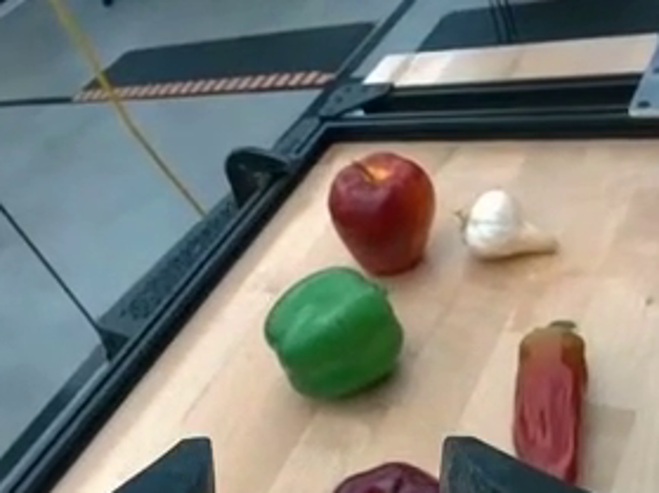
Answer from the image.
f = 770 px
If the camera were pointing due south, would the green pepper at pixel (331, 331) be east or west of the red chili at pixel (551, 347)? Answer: east
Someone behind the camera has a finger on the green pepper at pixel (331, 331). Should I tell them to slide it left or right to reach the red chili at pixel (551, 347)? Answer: right
